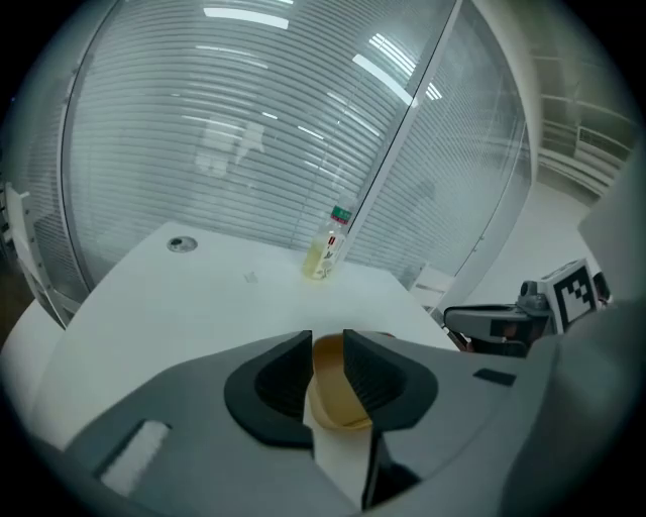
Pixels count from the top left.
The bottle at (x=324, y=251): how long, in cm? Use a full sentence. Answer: Judging from the image, the bottle at (x=324, y=251) is about 18.7 centimetres long.
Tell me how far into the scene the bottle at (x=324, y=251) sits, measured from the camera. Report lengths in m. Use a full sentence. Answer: The bottle at (x=324, y=251) lies at roughly 0.318 metres from the camera.
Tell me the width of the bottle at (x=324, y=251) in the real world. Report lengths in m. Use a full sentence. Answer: A grasp on the bottle at (x=324, y=251) requires a jaw opening of about 0.058 metres.
